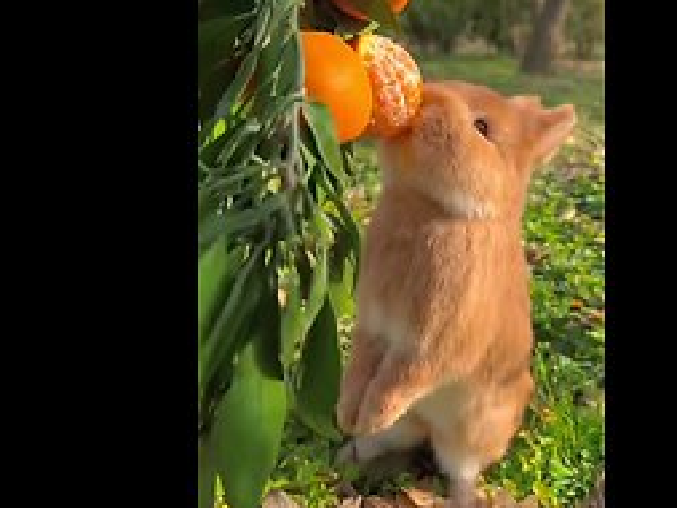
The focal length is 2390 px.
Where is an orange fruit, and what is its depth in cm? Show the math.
Position in the image: (338, 81)
Opposite edges: (314, 33), (359, 135)
Size in pixels = √((359 − 314)² + (135 − 33)²) = 111 px
Real size ≈ 5.0 cm
Distance from the camera = focal length × real size ÷ size in pixels = 2390 × 5.0 ÷ 111 = 107.7 cm
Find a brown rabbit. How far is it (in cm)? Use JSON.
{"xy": [450, 287], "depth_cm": 114.7}
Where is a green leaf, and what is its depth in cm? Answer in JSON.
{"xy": [247, 434], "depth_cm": 105.1}
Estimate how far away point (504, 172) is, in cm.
115.8
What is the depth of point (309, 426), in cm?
113.4
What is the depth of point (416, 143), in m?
1.14
